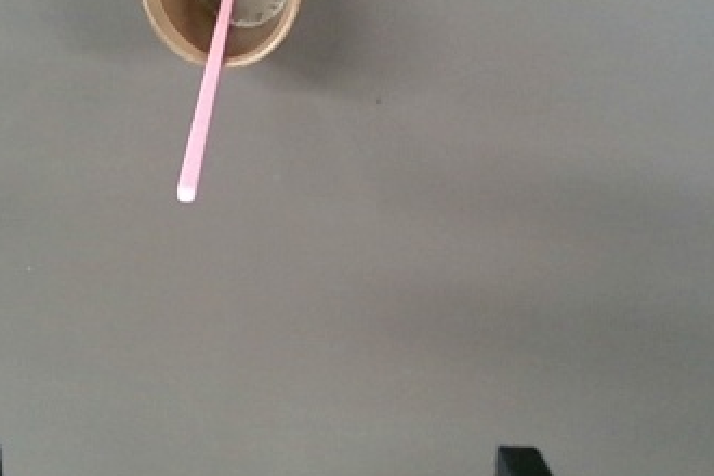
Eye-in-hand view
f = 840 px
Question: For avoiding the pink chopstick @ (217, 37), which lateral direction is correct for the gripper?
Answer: right

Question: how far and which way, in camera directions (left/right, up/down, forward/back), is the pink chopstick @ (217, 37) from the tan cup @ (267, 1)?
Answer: 0.020 meters left, then 0.037 meters down, then 0.096 meters back

